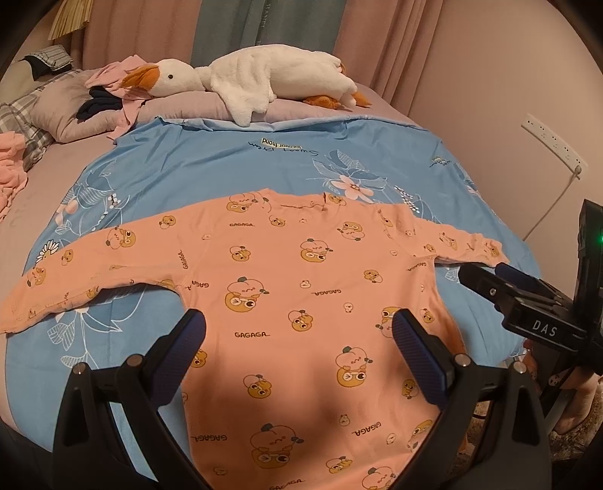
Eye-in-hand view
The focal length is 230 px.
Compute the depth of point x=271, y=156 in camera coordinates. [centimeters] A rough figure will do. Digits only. 48
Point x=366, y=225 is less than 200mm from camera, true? no
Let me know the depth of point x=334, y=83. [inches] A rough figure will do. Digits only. 24
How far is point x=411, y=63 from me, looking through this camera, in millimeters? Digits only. 1102
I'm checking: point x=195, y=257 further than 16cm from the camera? yes
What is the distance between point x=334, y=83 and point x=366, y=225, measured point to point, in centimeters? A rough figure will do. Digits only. 57
